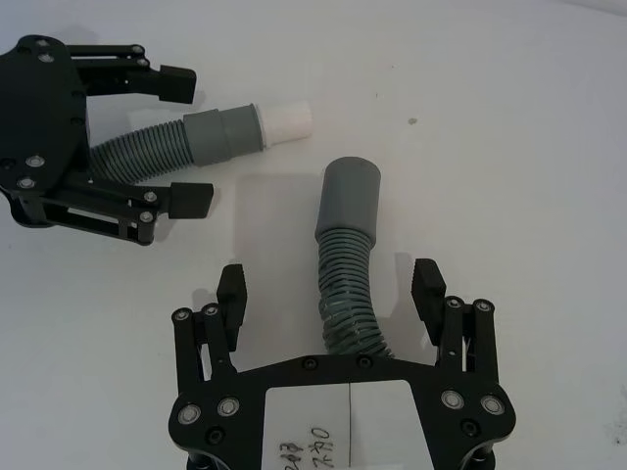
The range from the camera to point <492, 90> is 204mm.
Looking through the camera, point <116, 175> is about 165mm away.
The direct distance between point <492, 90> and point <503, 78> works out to 11mm.
